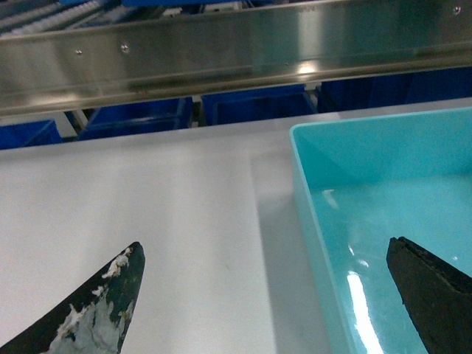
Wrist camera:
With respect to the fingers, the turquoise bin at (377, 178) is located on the right.
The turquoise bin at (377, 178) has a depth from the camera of 37.6cm.
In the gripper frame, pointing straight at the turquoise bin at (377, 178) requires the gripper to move down.
